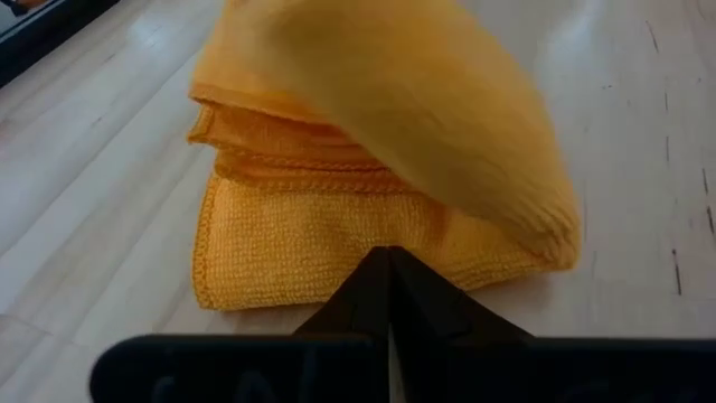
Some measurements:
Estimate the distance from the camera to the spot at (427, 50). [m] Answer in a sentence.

The scene depth at the spot at (427, 50) is 0.080 meters.

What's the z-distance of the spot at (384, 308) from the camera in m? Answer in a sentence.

The estimated depth of the spot at (384, 308) from the camera is 0.069 meters.

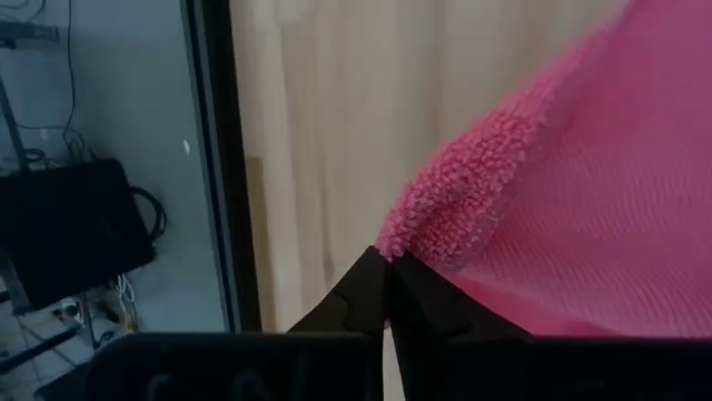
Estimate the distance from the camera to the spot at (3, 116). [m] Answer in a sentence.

The scene depth at the spot at (3, 116) is 1.864 meters.

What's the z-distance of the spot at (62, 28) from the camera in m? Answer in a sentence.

The estimated depth of the spot at (62, 28) from the camera is 1.782 meters.

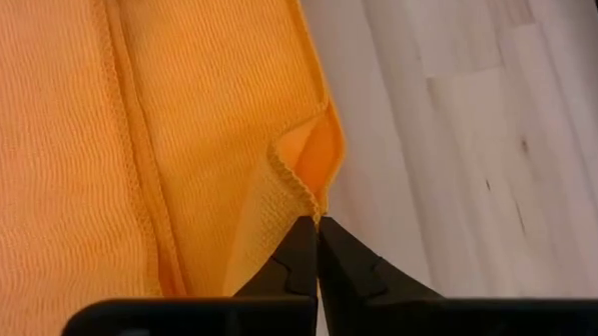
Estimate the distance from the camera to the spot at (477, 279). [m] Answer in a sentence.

The scene depth at the spot at (477, 279) is 0.158 meters.

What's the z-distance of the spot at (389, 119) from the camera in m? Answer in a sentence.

The estimated depth of the spot at (389, 119) from the camera is 0.164 meters.

